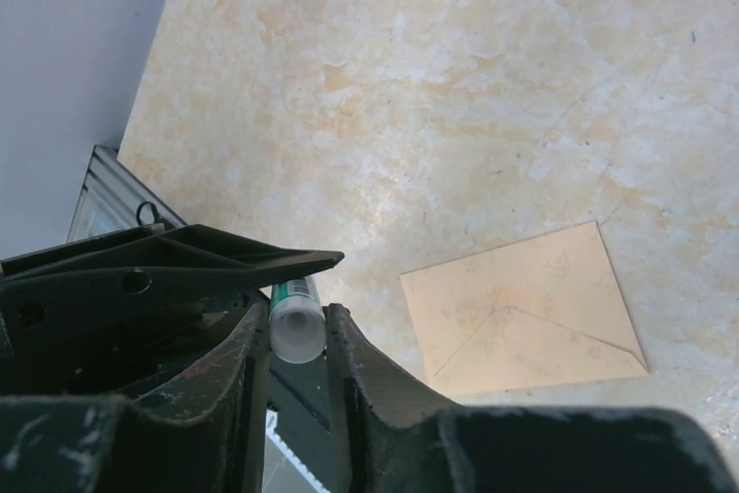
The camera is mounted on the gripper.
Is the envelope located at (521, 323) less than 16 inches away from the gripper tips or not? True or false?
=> True
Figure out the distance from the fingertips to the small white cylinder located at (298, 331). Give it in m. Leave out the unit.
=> 0.007
